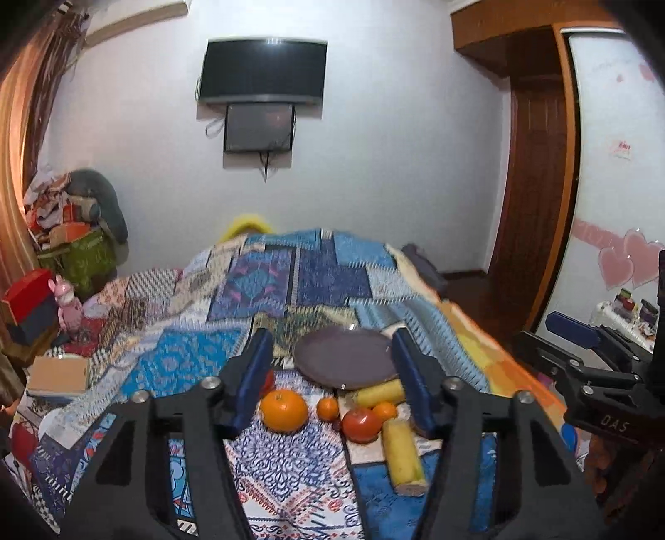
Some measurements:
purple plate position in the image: (345, 357)
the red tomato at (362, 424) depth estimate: 0.264m
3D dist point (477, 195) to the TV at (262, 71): 1.920m
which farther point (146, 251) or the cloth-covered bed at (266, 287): point (146, 251)
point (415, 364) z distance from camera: 0.095m
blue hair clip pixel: not found
